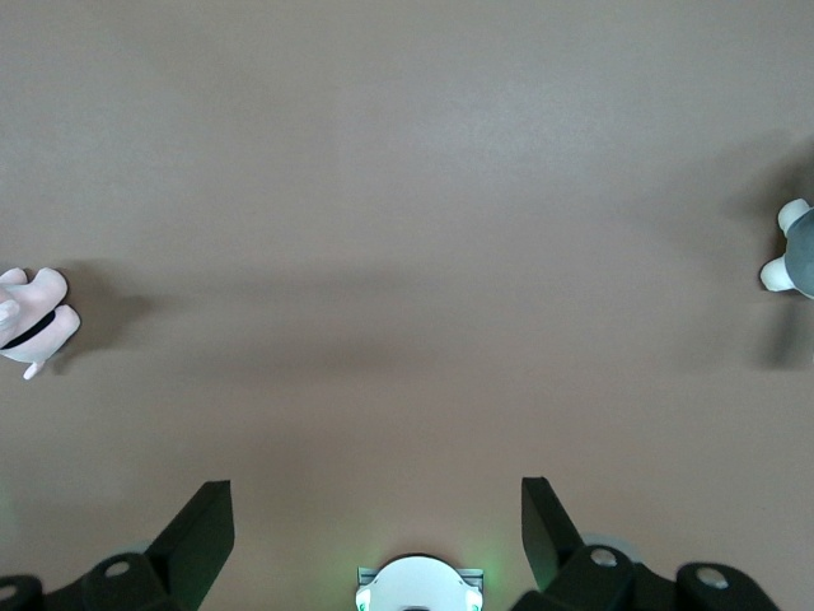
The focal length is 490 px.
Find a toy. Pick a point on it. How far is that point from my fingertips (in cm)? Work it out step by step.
Where the fingertips would meet: at (377, 486), depth ≈ 16.4 cm
Toy: at (34, 325), depth ≈ 61.4 cm
Forward = object depth - fingertip depth = 61.4 - 16.4 = 45.0 cm
Right of the fingertips ≈ -46.2 cm
Down from the fingertips ≈ -3.7 cm
Straight-line distance = √(forward² + right² + down²) = √(45.0² + (-46.2)² + (-3.7)²) = 64.6 cm
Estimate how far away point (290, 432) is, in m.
0.689
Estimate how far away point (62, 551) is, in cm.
75.2
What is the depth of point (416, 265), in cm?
62.6
